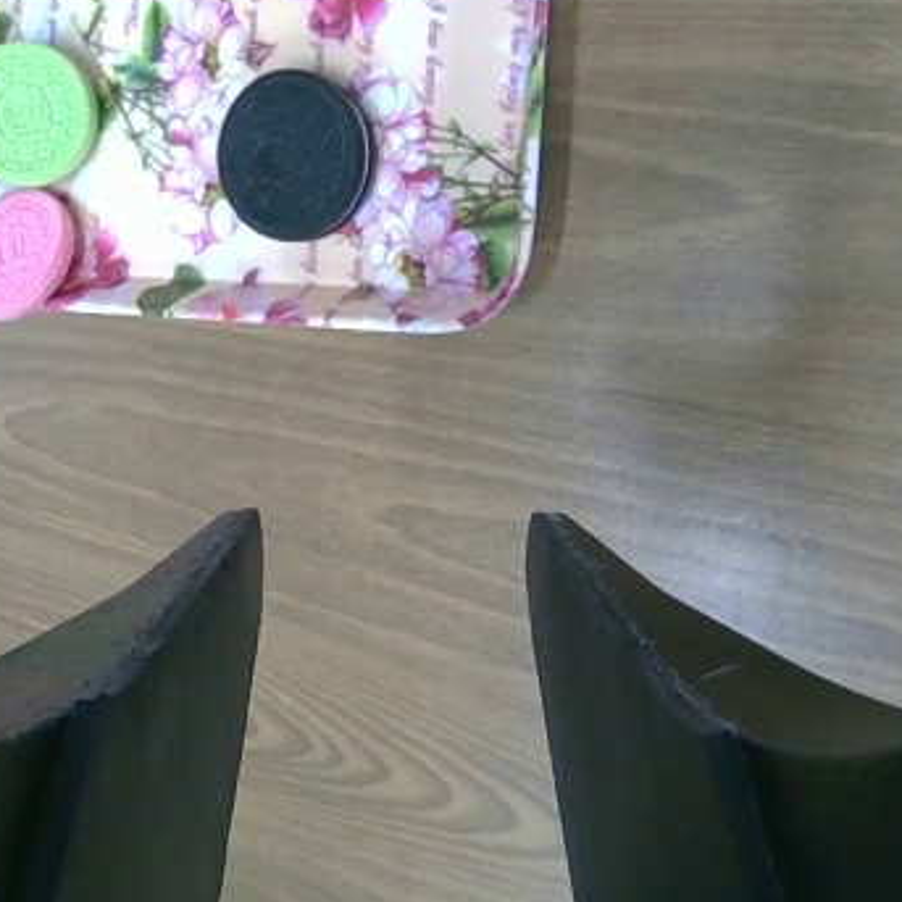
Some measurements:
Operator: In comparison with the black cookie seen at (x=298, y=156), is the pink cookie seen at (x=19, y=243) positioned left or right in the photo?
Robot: Left.
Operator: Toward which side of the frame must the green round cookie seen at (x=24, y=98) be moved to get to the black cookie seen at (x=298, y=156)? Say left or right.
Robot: Right.
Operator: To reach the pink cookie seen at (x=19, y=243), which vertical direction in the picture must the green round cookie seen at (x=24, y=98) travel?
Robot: Down.
